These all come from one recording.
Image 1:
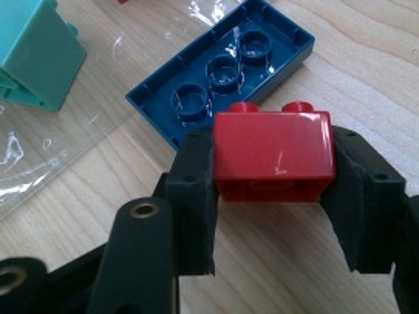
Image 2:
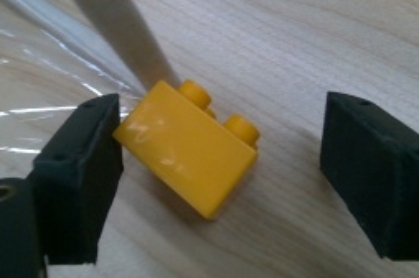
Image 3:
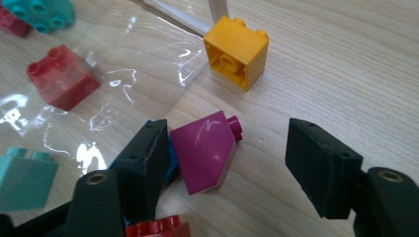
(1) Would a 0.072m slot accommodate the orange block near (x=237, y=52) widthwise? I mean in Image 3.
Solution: yes
